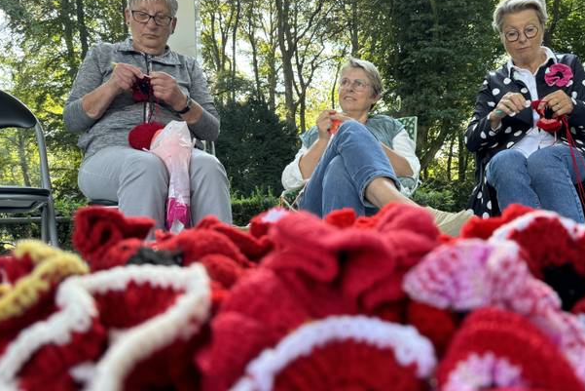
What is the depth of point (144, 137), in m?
2.014
